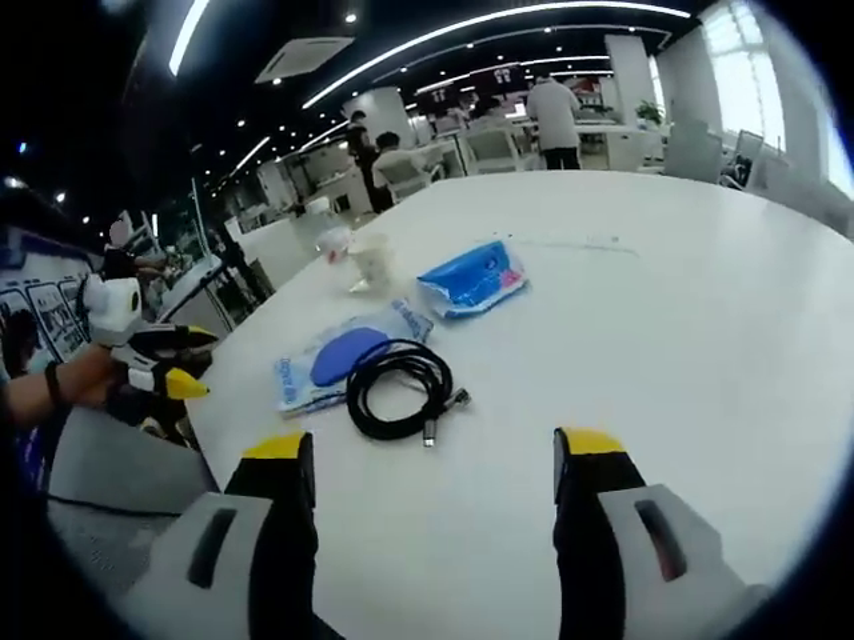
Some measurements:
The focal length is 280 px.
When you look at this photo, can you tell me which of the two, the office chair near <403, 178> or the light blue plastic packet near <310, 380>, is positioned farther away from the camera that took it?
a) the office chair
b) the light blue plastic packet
a) the office chair
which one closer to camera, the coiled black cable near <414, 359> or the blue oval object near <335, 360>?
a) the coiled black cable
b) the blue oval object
a) the coiled black cable
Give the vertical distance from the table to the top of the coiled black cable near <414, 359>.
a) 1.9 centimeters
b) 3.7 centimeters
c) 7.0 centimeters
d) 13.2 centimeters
a) 1.9 centimeters
